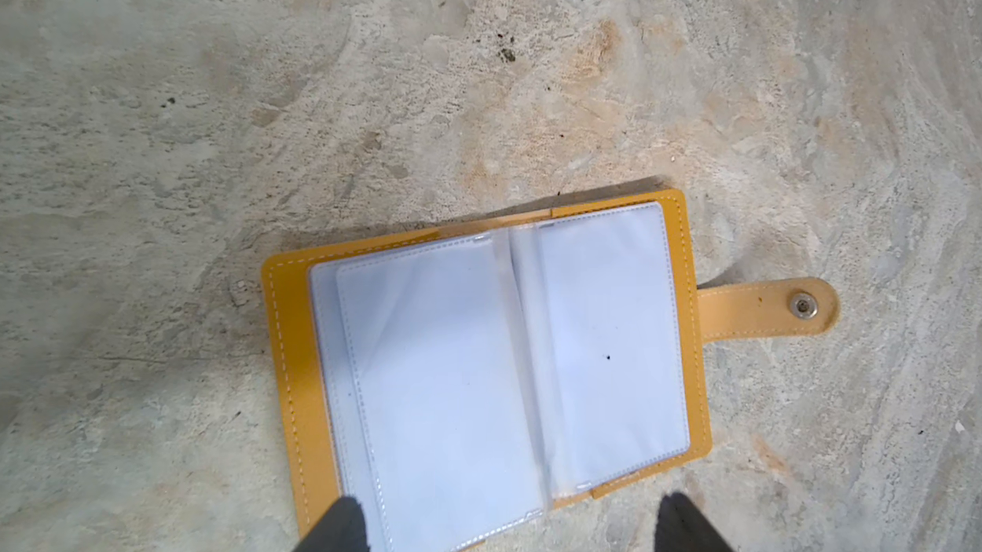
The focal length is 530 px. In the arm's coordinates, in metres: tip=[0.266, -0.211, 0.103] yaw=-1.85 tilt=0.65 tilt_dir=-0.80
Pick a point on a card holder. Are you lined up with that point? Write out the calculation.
Card holder: pixel (491, 363)
Going straight down, the gripper lands at: (425, 399)
Error right in the picture ≈ 0.022 m
Error up in the picture ≈ 0.009 m
Picture right, in the arm's axes = (cos(yaw), sin(yaw)) = (cos(-1.85), sin(-1.85)) = (-0.276, -0.961)
Picture up, in the arm's axes = (-sin(yaw), cos(yaw)) = (0.961, -0.276)
Move = error right × picture right + error up × picture up = 0.022 × (-0.276, -0.961) + 0.009 × (0.961, -0.276) = (0.003, -0.024) m
Target = tip + move = (0.266, -0.211) + (0.003, -0.024) = (0.269, -0.235) m
Length of the move = √(0.003² + (-0.024)²) = 0.024 m
Lined up (within 0.02 m)? 0.024 ≥ 0.02, so no
